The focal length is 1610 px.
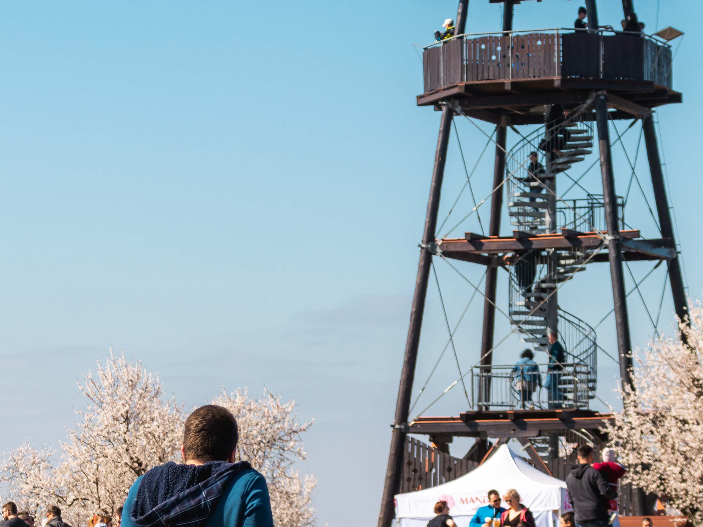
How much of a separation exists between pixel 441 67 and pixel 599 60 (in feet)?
12.3

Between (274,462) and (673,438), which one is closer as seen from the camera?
(673,438)

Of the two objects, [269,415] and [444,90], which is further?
[269,415]

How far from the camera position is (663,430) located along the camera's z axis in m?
46.0

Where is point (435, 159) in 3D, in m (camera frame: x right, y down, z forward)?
(2.05, -2.53, 39.34)

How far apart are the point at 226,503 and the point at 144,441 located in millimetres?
61291

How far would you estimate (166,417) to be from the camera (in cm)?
6902

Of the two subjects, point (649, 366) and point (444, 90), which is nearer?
point (444, 90)

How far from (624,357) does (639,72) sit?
6762 mm

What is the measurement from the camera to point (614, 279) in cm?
3762

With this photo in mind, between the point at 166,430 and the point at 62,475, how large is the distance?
17.6 ft

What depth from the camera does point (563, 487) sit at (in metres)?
33.4

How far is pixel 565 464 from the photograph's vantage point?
38303 millimetres

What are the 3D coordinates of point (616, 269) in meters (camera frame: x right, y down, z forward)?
(6.16, 0.14, 37.59)

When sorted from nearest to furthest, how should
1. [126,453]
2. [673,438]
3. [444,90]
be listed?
[444,90], [673,438], [126,453]

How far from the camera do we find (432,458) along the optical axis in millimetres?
39793

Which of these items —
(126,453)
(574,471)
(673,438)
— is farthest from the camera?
(126,453)

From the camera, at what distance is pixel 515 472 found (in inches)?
1334

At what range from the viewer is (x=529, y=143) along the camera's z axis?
1574 inches

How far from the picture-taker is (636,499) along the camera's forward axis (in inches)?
1591

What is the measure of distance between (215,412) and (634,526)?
29.6m

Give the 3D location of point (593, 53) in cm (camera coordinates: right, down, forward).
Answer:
(569, -494, 3804)

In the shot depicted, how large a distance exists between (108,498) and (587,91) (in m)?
34.7
